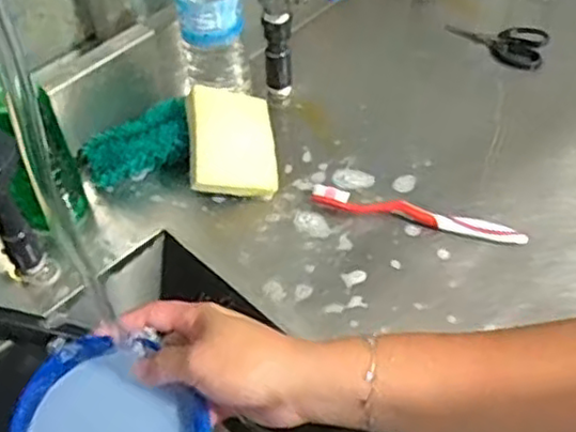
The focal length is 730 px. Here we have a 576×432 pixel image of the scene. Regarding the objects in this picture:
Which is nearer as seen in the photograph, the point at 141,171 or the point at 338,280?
the point at 338,280

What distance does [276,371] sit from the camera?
0.408m

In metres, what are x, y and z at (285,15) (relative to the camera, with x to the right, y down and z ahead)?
(-0.002, -0.189, 0.684)

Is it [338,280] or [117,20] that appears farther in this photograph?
[117,20]

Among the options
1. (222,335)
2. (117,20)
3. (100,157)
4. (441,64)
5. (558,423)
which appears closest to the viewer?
(558,423)

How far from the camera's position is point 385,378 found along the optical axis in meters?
0.394

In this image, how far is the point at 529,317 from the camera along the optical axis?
1.959 feet

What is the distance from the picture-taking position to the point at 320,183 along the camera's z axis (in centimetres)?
68.1

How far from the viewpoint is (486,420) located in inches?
15.15

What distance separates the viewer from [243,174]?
0.654m

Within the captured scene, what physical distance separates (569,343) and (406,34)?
1.775ft

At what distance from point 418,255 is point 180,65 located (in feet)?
0.995

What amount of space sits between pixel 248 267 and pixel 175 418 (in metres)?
0.200

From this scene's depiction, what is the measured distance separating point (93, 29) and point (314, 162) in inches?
11.48

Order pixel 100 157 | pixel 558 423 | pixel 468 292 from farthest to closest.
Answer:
pixel 100 157 > pixel 468 292 > pixel 558 423

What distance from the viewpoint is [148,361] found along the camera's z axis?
1.495ft

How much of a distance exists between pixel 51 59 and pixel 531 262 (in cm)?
52.1

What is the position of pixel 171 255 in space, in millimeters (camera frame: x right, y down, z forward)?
(-104, 35, 646)

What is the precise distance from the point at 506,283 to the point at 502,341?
0.760 feet

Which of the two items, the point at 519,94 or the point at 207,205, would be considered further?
the point at 519,94

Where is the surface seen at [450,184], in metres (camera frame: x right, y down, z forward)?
(0.151, -0.029, 0.686)

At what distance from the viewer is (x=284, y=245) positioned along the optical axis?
64.2 centimetres

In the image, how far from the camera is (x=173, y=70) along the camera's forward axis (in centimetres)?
72.7
